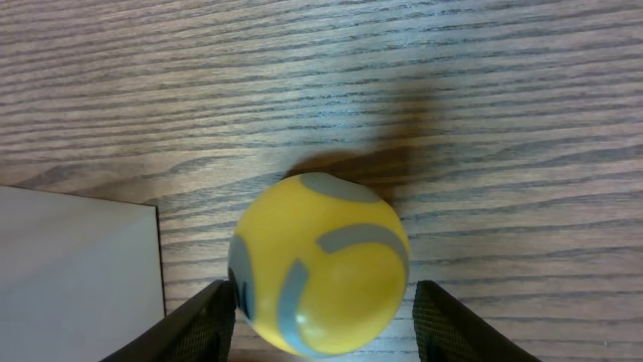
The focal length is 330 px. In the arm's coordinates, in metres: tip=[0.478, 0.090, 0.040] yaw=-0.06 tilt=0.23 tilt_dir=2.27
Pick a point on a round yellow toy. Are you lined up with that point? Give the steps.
Round yellow toy: at (317, 255)
Spot straight below the gripper: (317, 299)
Gap right in the picture: about 0.000 m
Gap up in the picture: about 0.015 m
Picture right, in the arm's axes = (cos(yaw), sin(yaw)) = (cos(-0.06), sin(-0.06)) = (0.998, -0.060)
Picture up, in the arm's axes = (-sin(yaw), cos(yaw)) = (0.060, 0.998)
Move = gap right * picture right + gap up * picture up = 0.000 * (0.998, -0.060) + 0.015 * (0.060, 0.998) = (0.001, 0.015) m
Target = tip + move = (0.478, 0.090) + (0.001, 0.015) = (0.479, 0.105) m
Length of the move = sqrt(0.001^2 + 0.015^2) = 0.015 m
Lined up (within 0.02 m)? 0.015 < 0.02, so yes
